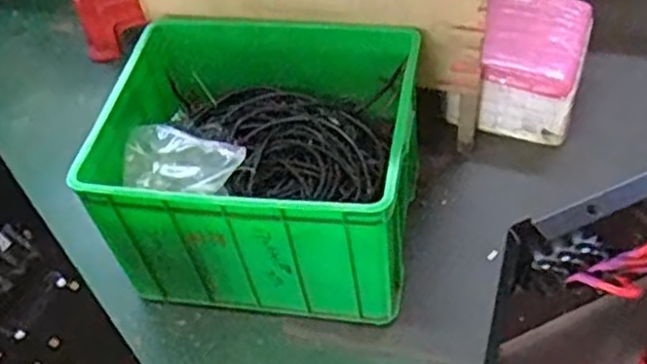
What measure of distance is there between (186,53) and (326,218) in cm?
59.8

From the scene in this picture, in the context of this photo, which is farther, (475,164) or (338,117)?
(475,164)

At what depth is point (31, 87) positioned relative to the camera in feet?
7.059

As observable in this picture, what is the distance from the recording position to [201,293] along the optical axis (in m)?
1.561

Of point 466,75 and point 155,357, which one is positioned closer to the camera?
point 155,357

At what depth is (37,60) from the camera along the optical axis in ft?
7.342

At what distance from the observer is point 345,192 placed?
157.4cm

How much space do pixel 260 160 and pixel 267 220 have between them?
0.309m

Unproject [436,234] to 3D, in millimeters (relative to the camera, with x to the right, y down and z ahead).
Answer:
(287, 133, 1856)

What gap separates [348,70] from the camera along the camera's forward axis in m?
1.662

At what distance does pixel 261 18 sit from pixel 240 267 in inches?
22.03

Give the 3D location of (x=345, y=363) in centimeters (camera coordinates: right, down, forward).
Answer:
(4.5, 37.4, 149.5)

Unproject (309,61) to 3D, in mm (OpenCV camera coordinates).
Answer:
(-32, -274, 1667)

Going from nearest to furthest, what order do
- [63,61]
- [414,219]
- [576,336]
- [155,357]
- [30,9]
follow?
[576,336]
[155,357]
[414,219]
[63,61]
[30,9]

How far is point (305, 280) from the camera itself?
144.7cm

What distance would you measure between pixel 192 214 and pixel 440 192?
30.81 inches

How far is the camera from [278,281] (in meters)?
1.460

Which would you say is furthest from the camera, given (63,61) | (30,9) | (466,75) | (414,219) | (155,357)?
(30,9)

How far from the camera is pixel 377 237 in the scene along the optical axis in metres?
1.295

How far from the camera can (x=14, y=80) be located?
217.6 cm

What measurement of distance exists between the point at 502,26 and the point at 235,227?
3.027ft

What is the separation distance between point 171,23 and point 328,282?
0.670 metres

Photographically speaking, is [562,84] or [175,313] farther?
[562,84]
